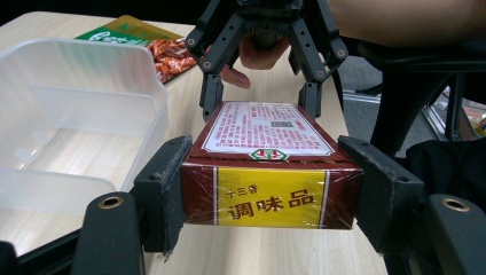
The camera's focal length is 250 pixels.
1. The yellow label: how long?
a) 3.6 centimeters b) 6.0 centimeters
a
